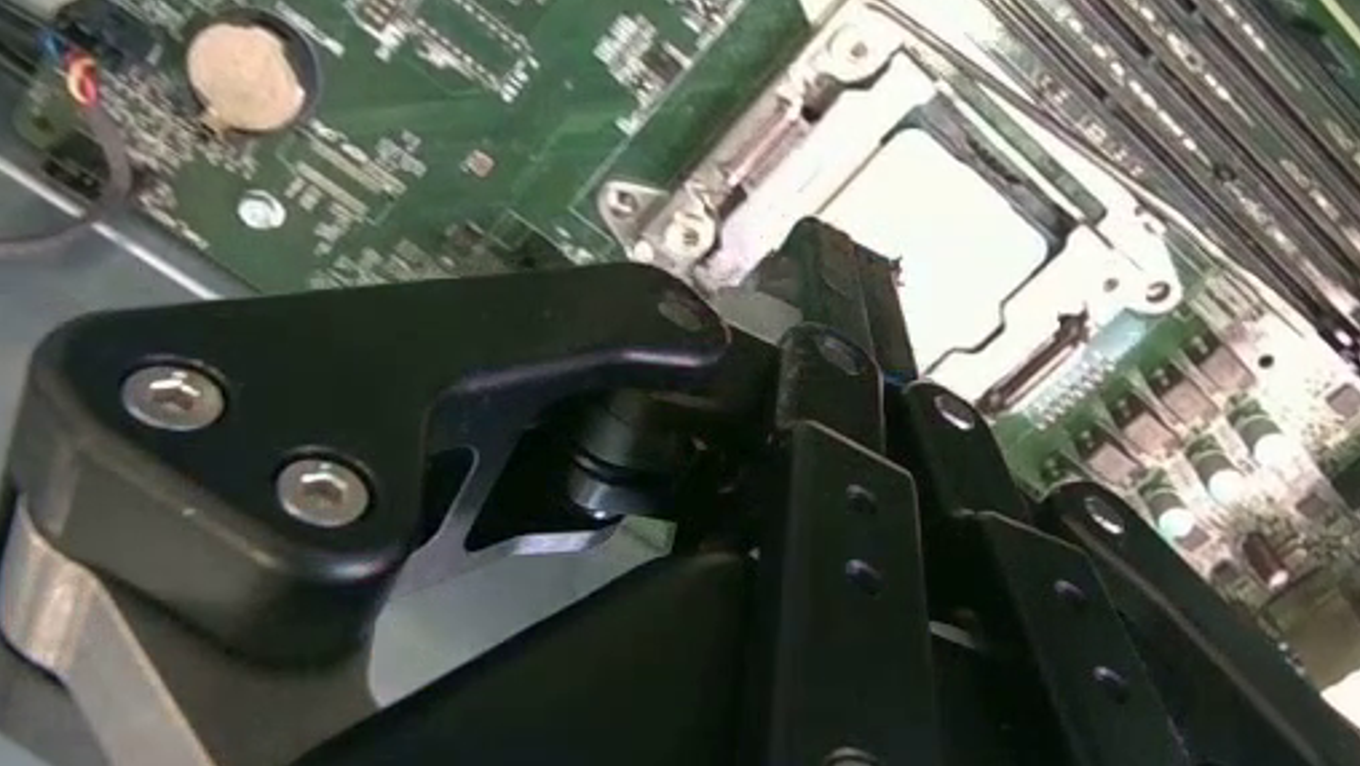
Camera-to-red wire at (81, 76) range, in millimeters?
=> 174 millimeters
